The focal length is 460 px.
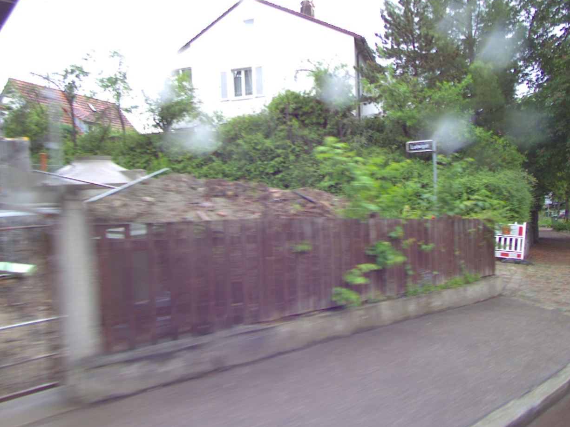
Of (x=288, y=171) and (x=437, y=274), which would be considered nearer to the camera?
(x=437, y=274)

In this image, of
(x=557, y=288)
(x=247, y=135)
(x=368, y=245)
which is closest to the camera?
(x=368, y=245)

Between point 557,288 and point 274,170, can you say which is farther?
point 274,170

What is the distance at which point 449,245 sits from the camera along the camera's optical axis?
22.0 ft

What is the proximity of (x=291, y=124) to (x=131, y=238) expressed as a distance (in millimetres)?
13392

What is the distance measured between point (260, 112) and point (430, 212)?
1117 centimetres

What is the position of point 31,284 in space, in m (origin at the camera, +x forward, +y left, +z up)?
(6.17, 3.50, -0.94)

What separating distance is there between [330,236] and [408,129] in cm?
1136

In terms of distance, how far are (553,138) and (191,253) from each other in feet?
54.5

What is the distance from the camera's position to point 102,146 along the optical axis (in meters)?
20.2

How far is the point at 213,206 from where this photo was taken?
6.82m

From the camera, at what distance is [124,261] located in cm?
324

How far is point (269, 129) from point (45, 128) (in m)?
10.4

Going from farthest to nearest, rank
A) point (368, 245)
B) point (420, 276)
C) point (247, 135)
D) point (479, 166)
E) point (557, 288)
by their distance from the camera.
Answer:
point (247, 135) → point (479, 166) → point (557, 288) → point (420, 276) → point (368, 245)

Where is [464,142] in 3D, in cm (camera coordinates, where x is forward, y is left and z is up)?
(1746, -656, 254)

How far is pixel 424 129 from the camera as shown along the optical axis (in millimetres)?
17536

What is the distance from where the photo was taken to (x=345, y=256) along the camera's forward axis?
16.4 ft

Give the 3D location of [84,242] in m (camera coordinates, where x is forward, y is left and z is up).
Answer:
(3.06, 1.36, -0.19)

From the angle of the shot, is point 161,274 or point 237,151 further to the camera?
point 237,151

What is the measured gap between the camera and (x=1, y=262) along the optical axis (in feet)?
9.22

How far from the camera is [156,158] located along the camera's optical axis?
60.4 feet

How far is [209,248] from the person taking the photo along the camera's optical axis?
147 inches

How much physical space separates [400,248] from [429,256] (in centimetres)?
105
